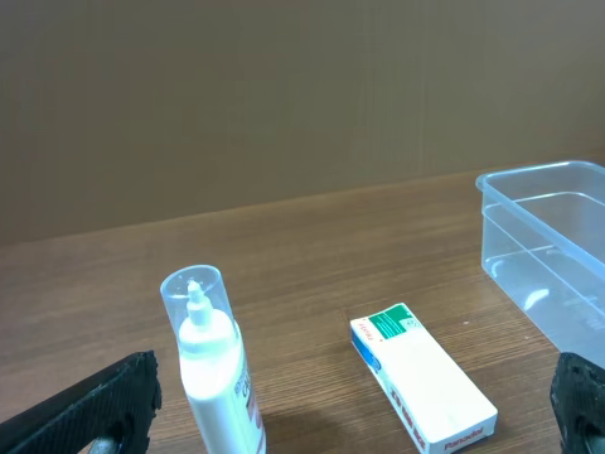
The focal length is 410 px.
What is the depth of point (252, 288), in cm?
43.9
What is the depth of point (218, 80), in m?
0.529
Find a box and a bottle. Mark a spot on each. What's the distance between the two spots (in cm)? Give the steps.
Box: pixel (422, 394), depth ~ 26.9 cm
Bottle: pixel (216, 366), depth ~ 19.9 cm
Offset in the image plane ~ 12.0 cm
Depth offset = 26.9 - 19.9 = 7.0 cm
Straight-line distance = sqrt(offset in the image plane**2 + depth offset**2) = sqrt(12.0**2 + 7.0**2) = 13.9 cm
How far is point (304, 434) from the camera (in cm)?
28.2
